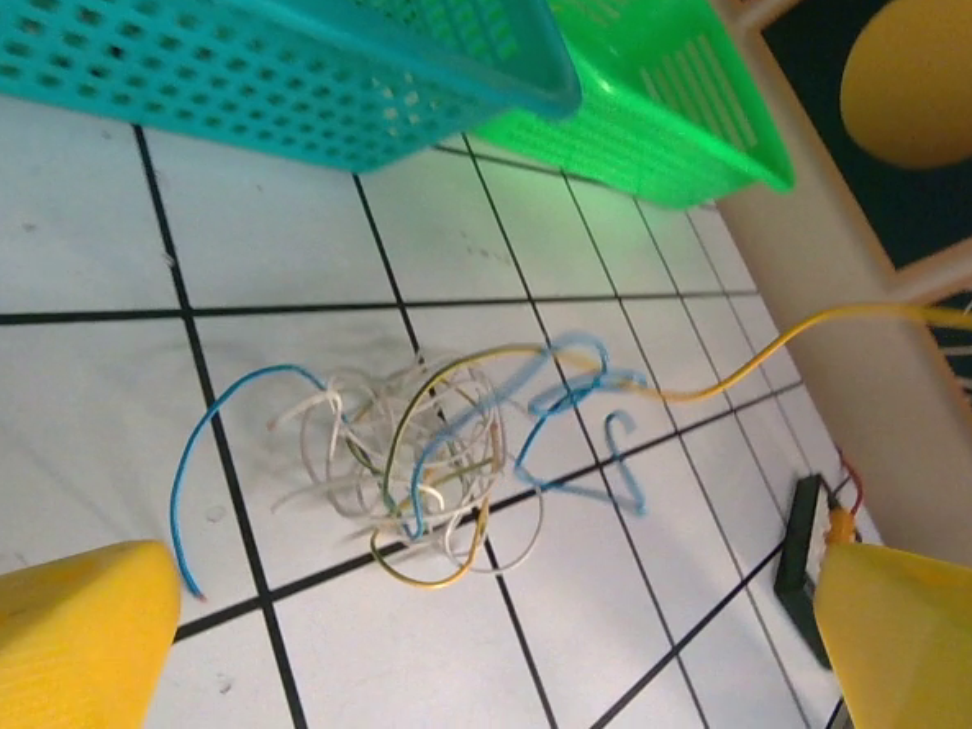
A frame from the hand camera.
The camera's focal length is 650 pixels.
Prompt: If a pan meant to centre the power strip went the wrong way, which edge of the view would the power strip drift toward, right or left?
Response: Right.

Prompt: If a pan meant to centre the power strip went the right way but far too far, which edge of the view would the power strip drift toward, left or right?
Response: Left.

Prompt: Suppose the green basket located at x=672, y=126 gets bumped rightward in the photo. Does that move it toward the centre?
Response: No.

